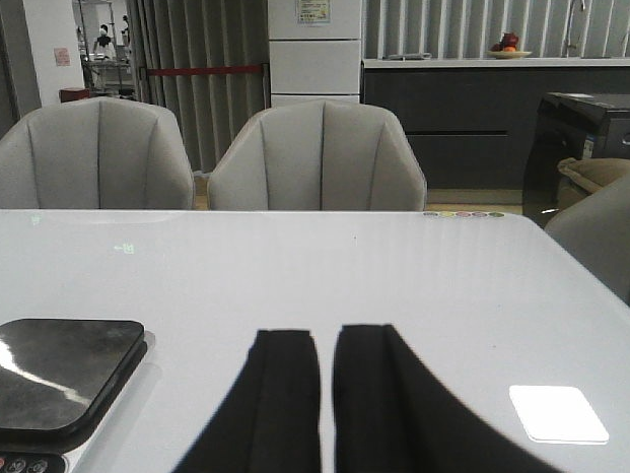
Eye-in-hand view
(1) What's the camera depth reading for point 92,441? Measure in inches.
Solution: Looks like 14 inches.
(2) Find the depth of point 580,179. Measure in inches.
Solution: Somewhere near 59 inches.
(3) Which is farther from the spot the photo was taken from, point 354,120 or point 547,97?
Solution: My answer is point 547,97.
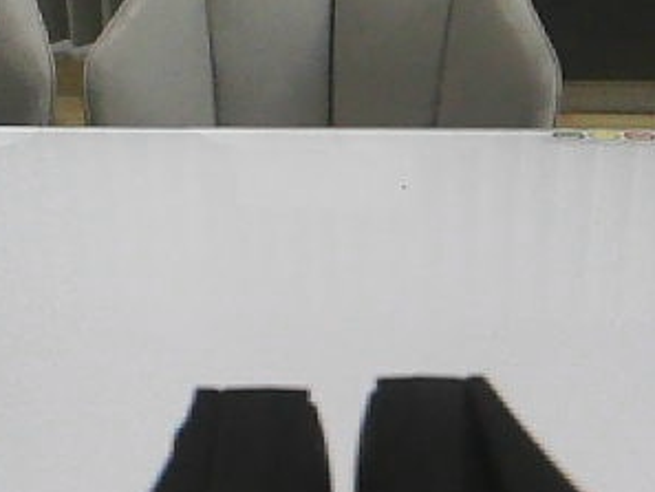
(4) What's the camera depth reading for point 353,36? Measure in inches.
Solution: Looks like 45 inches.
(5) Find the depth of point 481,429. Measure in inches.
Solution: Somewhere near 5 inches.
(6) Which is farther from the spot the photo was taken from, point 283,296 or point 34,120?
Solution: My answer is point 34,120.
